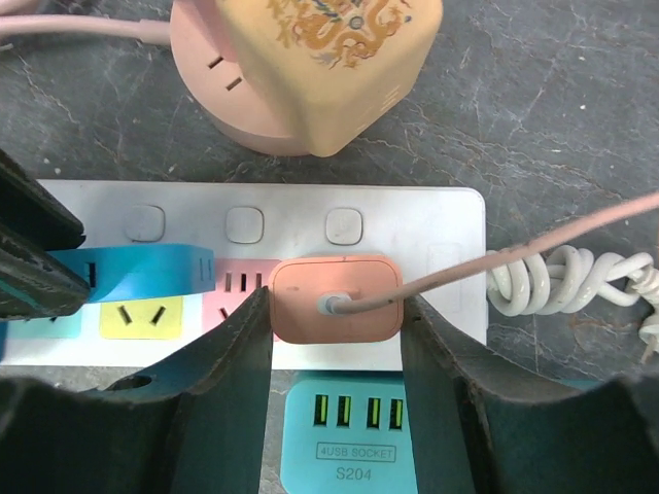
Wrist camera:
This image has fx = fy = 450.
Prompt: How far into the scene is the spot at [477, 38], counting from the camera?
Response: 22.6 centimetres

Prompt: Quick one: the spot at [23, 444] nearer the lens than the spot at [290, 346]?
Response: Yes

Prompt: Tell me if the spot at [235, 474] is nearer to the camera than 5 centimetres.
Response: No

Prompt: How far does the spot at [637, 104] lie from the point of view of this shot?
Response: 22.4 centimetres

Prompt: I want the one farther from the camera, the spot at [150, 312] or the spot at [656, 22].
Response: The spot at [656, 22]

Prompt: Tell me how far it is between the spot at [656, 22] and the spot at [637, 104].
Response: 4.6 centimetres

